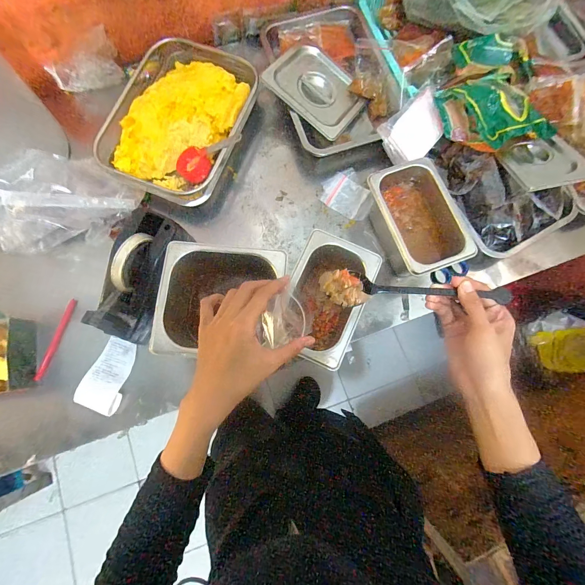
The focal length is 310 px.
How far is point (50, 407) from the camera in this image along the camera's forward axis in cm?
48.2

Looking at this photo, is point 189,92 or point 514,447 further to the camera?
point 189,92

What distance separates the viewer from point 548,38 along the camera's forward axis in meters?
0.65

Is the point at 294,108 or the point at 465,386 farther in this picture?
the point at 294,108

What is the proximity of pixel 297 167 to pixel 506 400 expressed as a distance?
488 mm

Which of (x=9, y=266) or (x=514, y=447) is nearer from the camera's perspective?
(x=514, y=447)

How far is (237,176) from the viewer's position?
0.60 meters

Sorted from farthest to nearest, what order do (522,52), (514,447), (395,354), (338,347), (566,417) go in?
(395,354) → (566,417) → (522,52) → (338,347) → (514,447)

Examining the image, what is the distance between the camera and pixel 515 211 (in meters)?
0.51

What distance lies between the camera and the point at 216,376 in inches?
11.56

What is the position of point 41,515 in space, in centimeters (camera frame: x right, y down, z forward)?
(-106.3, 94.8, 129.8)

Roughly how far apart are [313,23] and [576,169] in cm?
53.8

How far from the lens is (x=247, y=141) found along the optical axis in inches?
24.48

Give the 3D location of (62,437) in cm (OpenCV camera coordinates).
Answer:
(-36.1, 22.6, 48.0)

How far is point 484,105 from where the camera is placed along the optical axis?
0.49 meters

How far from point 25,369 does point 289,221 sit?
0.48m

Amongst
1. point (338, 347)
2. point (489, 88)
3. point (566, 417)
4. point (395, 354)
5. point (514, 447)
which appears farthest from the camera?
point (395, 354)

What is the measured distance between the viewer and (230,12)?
0.59m

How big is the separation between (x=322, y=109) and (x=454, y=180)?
27.4 cm

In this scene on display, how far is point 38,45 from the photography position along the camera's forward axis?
537 millimetres

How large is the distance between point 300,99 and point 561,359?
1.06m

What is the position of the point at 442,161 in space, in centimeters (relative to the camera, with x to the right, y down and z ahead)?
(26.7, -23.3, 54.6)

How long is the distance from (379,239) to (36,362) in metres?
0.60
